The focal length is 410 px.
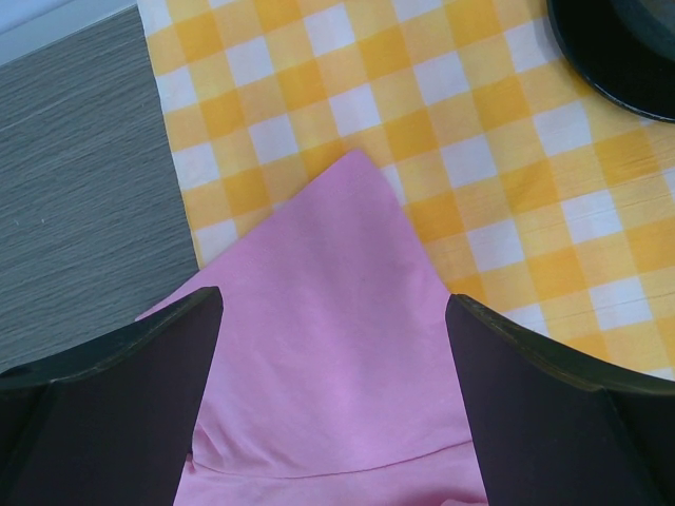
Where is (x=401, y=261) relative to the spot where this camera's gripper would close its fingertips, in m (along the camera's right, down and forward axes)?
(0.039, -0.012, 0.089)

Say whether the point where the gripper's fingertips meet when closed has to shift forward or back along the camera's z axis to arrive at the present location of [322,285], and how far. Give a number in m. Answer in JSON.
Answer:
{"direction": "forward", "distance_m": 0.097}

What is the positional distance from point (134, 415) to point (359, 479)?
7.62 inches

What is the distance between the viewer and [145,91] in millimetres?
268

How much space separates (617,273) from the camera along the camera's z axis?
0.722ft

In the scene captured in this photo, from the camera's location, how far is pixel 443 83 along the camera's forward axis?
0.234 meters

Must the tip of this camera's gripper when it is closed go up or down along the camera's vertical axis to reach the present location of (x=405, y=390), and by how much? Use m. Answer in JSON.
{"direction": "down", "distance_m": 0.062}

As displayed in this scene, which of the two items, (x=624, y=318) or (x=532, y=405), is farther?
(x=624, y=318)

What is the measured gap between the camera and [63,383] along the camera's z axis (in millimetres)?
65

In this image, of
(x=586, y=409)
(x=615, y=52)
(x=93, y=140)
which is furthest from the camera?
(x=93, y=140)

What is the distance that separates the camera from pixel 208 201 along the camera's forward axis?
0.258 metres

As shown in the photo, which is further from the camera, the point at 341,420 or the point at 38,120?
the point at 38,120

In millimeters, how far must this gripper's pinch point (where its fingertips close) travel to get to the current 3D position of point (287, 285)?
104

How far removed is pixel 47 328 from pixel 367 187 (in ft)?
0.788

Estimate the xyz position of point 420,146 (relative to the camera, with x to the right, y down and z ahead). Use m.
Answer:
(0.047, -0.061, 0.237)

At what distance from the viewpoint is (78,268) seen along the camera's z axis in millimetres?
279

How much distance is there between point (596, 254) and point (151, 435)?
0.226 meters

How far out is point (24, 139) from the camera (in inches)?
11.15

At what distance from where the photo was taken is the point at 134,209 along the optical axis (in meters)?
0.271

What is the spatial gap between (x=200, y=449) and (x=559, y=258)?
24.4 cm

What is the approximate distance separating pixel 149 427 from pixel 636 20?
25.2 cm

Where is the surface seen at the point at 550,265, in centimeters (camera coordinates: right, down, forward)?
(11.6, 0.7, 22.6)

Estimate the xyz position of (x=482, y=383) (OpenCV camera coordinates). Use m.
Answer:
(0.039, 0.036, 0.113)

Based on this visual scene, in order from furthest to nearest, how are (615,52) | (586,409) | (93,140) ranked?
(93,140), (615,52), (586,409)

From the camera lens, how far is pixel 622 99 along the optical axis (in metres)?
0.208

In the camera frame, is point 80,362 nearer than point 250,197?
Yes

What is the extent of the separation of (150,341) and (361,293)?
158 millimetres
